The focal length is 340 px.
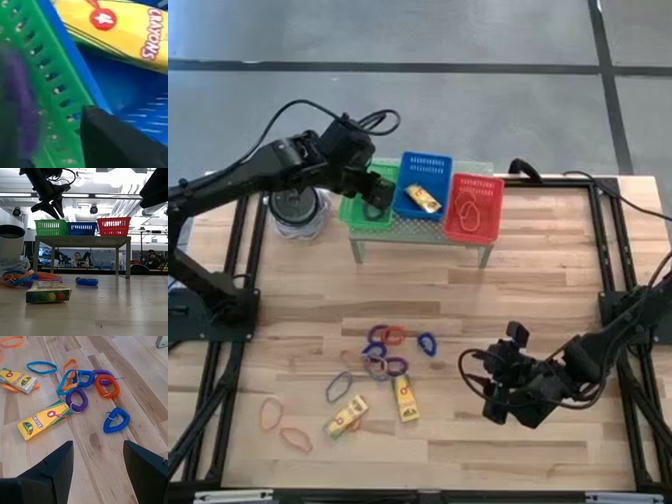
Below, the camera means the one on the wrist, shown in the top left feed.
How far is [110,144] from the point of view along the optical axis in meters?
0.083

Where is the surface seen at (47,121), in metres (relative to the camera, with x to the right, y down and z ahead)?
(-0.020, 0.020, 0.180)

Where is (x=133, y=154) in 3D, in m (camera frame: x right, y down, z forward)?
(0.010, 0.015, 0.075)

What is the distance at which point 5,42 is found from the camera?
0.570 ft

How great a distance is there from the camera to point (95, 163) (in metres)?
0.094

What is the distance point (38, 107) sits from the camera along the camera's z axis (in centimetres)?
17.7

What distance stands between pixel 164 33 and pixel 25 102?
8.8 cm

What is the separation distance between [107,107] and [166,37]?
0.074m

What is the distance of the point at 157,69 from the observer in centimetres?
20.3

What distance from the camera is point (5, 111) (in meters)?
0.097

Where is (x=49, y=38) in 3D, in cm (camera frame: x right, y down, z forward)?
(-1.5, -2.0, 14.7)

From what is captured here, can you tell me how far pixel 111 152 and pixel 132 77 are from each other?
13.9 cm

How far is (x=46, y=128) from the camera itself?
0.183m

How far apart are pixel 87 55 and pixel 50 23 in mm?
68

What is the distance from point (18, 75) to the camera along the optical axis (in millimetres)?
170

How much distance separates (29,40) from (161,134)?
74 mm

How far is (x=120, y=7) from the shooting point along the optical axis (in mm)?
200
